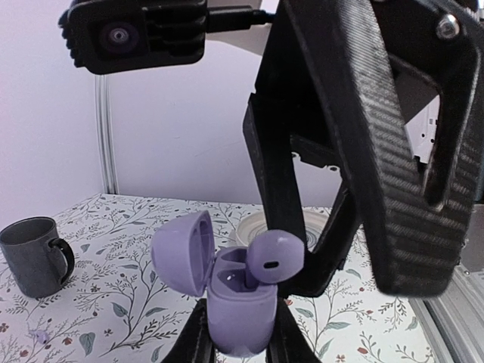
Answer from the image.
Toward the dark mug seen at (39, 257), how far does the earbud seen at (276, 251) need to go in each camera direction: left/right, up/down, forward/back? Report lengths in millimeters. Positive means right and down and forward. [-255, 79, 178]
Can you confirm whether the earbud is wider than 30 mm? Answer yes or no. no
